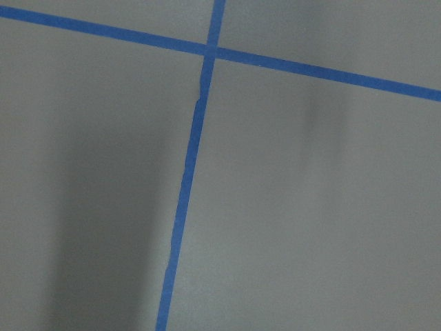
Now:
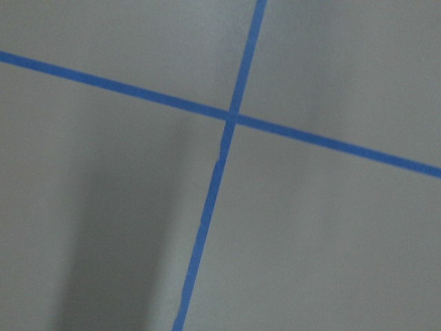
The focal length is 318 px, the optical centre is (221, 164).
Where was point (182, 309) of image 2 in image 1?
[174, 236]
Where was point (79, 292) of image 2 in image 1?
[63, 229]
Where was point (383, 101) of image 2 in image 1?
out of view
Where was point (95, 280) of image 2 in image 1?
[78, 215]
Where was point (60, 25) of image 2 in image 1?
out of view
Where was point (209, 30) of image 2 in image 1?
out of view
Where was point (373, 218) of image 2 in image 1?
[373, 116]
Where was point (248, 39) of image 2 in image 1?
out of view
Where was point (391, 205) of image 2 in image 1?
[392, 99]
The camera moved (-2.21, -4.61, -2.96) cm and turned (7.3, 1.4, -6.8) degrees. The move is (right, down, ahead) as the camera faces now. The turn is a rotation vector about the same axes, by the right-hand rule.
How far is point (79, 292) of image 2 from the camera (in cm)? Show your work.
Same point in image 1: (63, 229)
Lens distortion: small
With the camera's turn undone = (63, 229) rotated by (-7.3, -1.4, 6.8) degrees = (39, 253)
Parallax in x = 39 - 79 = -40 px
Pixels from centre = 39 - 221 = -182 px
Depth = (focal length * move right - pixels from centre * move ahead) / parallax = (318 * (-2.21) - (-182) * (-2.96)) / (-40) = (-702.78 - 538.72) / (-40) = -1241.5 / (-40) = 31.0 cm
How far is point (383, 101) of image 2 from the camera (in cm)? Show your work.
Same point in image 1: out of view, so can't triangulate
Depth by eye: about 33.7 cm
